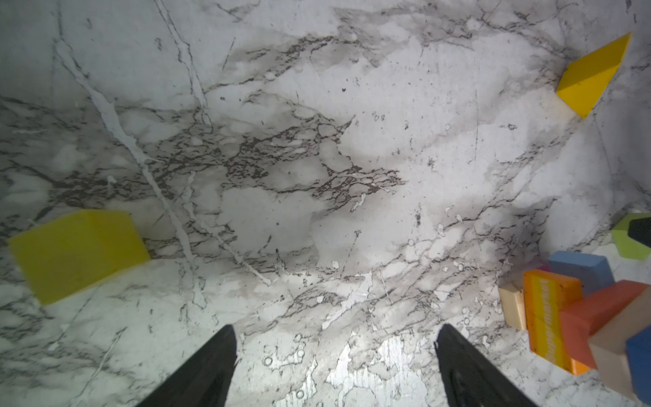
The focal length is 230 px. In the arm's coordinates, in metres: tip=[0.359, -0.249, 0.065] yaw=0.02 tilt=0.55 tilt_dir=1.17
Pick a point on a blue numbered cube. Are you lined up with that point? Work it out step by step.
Blue numbered cube: pixel (588, 267)
Spot straight below the gripper: (311, 293)
Error right in the picture ≈ 0.184 m
Error up in the picture ≈ 0.015 m
Picture right, in the arm's axes = (cos(yaw), sin(yaw)) = (cos(0.02), sin(0.02)) = (1.000, 0.020)
Picture up, in the arm's axes = (-sin(yaw), cos(yaw)) = (-0.020, 1.000)
Move = error right * picture right + error up * picture up = 0.184 * (1.000, 0.020) + 0.015 * (-0.020, 1.000) = (0.184, 0.019) m
Target = tip + move = (0.359, -0.249) + (0.184, 0.019) = (0.543, -0.230) m
Distance to move = sqrt(0.184^2 + 0.019^2) = 0.185 m
Lined up (within 0.02 m)? 0.185 >= 0.02, so no
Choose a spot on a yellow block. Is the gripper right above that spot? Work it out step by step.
Yellow block: pixel (588, 74)
Spot straight below the gripper: (311, 293)
Error right in the picture ≈ 0.221 m
Error up in the picture ≈ 0.156 m
Picture right, in the arm's axes = (cos(yaw), sin(yaw)) = (cos(0.02), sin(0.02)) = (1.000, 0.020)
Picture up, in the arm's axes = (-sin(yaw), cos(yaw)) = (-0.020, 1.000)
Move = error right * picture right + error up * picture up = 0.221 * (1.000, 0.020) + 0.156 * (-0.020, 1.000) = (0.218, 0.160) m
Target = tip + move = (0.359, -0.249) + (0.218, 0.160) = (0.577, -0.089) m
Distance to move = sqrt(0.218^2 + 0.160^2) = 0.270 m
Lined up (within 0.02 m)? 0.270 >= 0.02, so no
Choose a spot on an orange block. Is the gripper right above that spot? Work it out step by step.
Orange block: pixel (552, 291)
Spot straight below the gripper: (311, 293)
Error right in the picture ≈ 0.159 m
Error up in the picture ≈ 0.000 m
Picture right, in the arm's axes = (cos(yaw), sin(yaw)) = (cos(0.02), sin(0.02)) = (1.000, 0.020)
Picture up, in the arm's axes = (-sin(yaw), cos(yaw)) = (-0.020, 1.000)
Move = error right * picture right + error up * picture up = 0.159 * (1.000, 0.020) + 0.000 * (-0.020, 1.000) = (0.159, 0.003) m
Target = tip + move = (0.359, -0.249) + (0.159, 0.003) = (0.518, -0.246) m
Distance to move = sqrt(0.159^2 + 0.003^2) = 0.159 m
Lined up (within 0.02 m)? 0.159 >= 0.02, so no
